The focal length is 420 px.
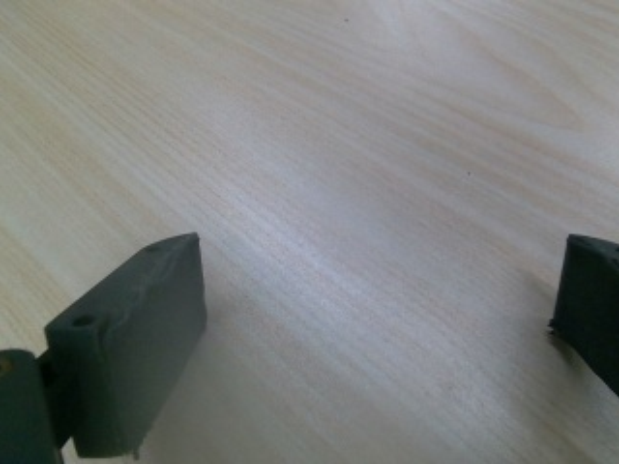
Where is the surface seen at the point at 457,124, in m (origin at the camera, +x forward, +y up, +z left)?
(0.144, 0.038, -0.052)

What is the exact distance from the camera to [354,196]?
0.13 meters

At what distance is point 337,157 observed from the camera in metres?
0.14

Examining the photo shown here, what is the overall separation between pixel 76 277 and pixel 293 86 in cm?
9.3

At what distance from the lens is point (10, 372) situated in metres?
0.06

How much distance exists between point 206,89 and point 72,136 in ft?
0.15

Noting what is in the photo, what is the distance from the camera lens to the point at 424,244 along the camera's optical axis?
12.2cm

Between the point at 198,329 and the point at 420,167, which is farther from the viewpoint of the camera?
the point at 420,167

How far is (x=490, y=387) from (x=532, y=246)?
0.148ft

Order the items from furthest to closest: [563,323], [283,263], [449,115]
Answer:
1. [449,115]
2. [283,263]
3. [563,323]

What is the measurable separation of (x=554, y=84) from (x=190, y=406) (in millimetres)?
167

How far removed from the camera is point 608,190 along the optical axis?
0.428 feet

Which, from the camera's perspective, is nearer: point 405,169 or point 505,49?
point 405,169

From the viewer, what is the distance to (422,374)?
0.10 meters

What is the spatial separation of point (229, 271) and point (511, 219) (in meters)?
0.09

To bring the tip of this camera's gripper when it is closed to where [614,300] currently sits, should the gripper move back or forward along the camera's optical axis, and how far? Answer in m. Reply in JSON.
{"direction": "back", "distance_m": 0.037}

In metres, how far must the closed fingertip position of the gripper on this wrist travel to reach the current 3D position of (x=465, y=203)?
0.04

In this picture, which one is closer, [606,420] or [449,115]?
[606,420]

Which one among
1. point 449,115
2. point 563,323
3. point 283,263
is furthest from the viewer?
point 449,115

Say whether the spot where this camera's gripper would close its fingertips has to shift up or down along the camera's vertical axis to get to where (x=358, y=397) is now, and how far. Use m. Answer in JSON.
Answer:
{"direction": "down", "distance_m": 0.032}

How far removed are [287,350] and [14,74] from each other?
0.14 m

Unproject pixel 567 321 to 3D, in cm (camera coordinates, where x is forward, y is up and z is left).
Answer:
(9.0, -2.0, -5.8)

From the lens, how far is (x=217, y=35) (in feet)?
0.55

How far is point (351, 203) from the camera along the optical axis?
0.421ft

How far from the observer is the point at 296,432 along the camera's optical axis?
99 millimetres

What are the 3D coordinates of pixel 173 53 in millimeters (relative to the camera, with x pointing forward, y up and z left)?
(161, 67, 51)

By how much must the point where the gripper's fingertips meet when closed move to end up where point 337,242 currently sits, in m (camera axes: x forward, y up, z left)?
(0.011, 0.005, 0.010)
